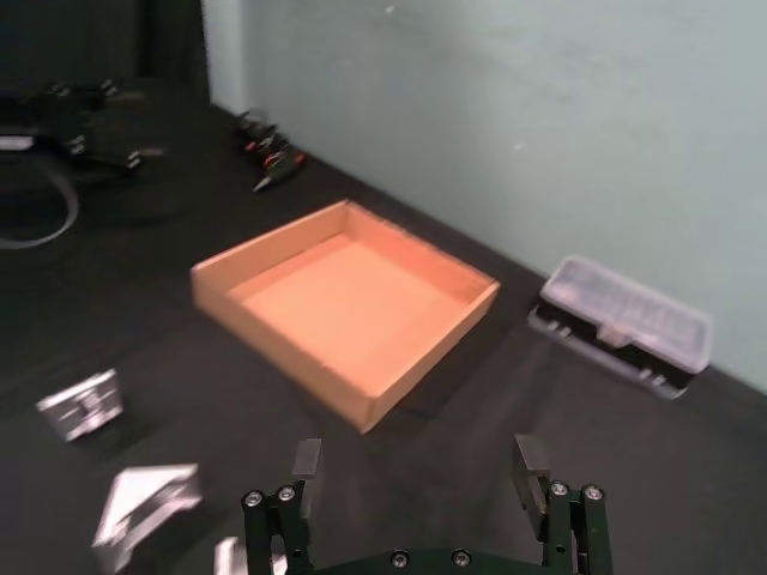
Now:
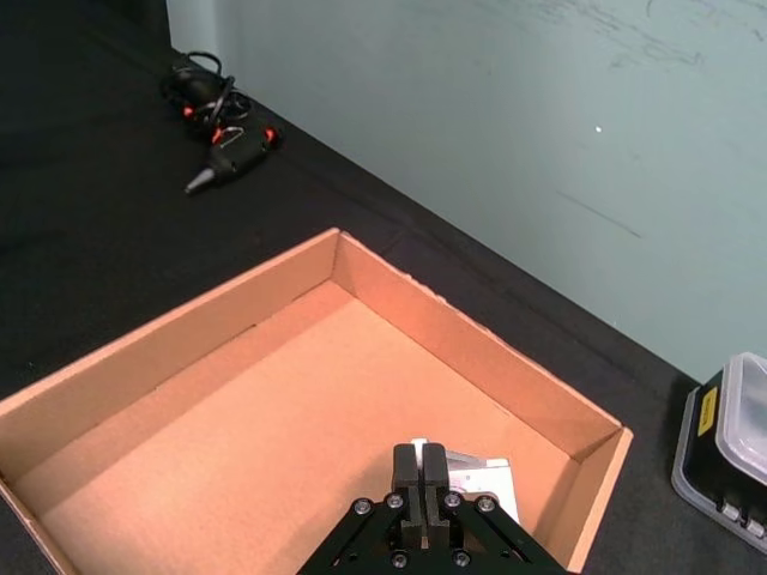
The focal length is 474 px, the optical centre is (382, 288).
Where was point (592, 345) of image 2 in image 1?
[496, 265]
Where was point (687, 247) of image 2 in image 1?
[587, 222]
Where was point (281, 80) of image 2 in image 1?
[295, 126]
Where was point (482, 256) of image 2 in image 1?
[433, 222]
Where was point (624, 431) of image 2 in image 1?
[492, 284]
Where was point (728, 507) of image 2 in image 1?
[551, 325]
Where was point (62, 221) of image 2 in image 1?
[192, 206]
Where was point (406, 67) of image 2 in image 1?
[388, 111]
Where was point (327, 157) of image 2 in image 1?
[335, 171]
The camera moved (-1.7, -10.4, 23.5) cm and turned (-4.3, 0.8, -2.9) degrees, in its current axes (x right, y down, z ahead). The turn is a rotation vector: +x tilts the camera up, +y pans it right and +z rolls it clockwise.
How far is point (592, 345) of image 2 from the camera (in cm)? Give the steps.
Match in image 1: (496, 265)
Lens distortion: small
Without the rotation = (496, 265) rotated by (4.3, -0.8, 2.9) degrees = (492, 235)
Disparity in y = 235 - 345 = -110 px
Pixels from centre = 235 - 288 = -53 px
Depth = (focal length * move down - pixels from centre * move ahead) / disparity = (474 * (-10.4) - (-53) * 23.5) / (-110) = (-4929.6 - (-1245.5)) / (-110) = -3684.1 / (-110) = 33.5 cm
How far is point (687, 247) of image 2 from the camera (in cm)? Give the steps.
Match in image 1: (587, 222)
Lens distortion: small
Without the rotation = (587, 222) rotated by (4.3, -0.8, 2.9) degrees = (586, 196)
Disparity in x = 586 - 687 = -101 px
Pixels from centre = 586 - 382 = 204 px
Depth = (focal length * move right - pixels from centre * move ahead) / disparity = (474 * (-1.7) - 204 * 23.5) / (-101) = (-805.8 - 4794) / (-101) = -5599.8 / (-101) = 55.4 cm
